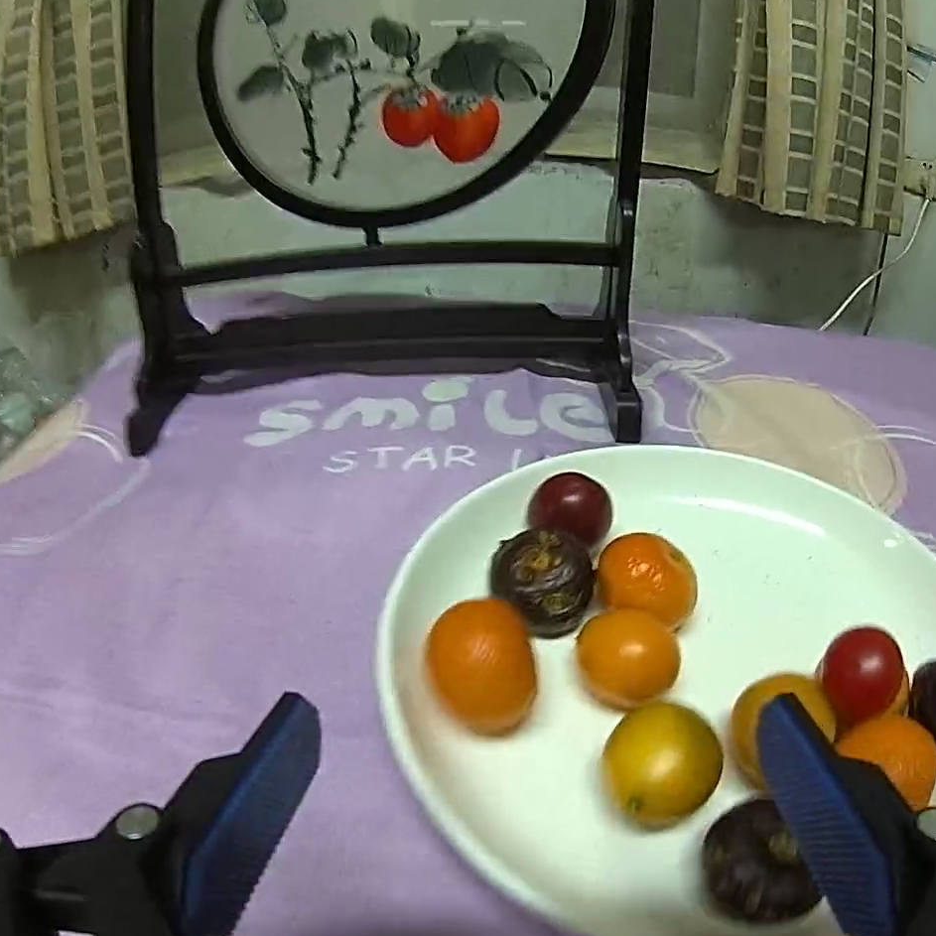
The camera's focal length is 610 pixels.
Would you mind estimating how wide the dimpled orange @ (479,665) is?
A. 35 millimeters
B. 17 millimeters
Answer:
A
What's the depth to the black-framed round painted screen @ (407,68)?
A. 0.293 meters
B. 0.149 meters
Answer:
A
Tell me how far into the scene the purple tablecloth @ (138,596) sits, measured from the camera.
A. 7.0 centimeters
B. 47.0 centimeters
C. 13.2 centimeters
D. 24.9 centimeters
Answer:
D
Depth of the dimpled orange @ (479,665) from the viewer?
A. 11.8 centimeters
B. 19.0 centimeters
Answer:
B
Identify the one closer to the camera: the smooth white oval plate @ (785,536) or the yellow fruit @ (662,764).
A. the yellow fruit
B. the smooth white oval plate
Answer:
A
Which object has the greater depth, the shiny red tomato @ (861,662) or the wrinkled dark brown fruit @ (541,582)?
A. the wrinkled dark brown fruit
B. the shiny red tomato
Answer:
A
